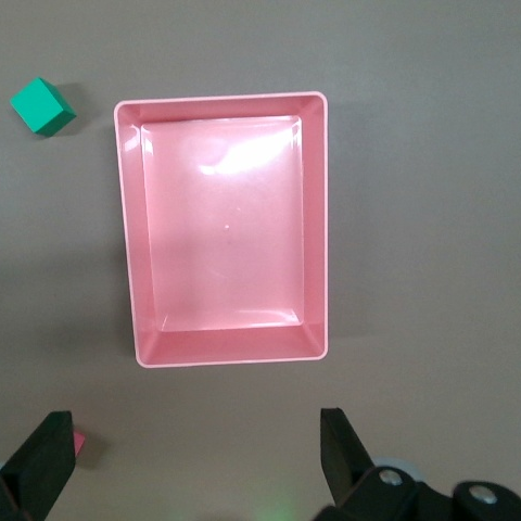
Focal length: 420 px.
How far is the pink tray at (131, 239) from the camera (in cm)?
50.7
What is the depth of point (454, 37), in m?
0.54
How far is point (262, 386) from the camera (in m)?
0.64
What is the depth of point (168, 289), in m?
0.61
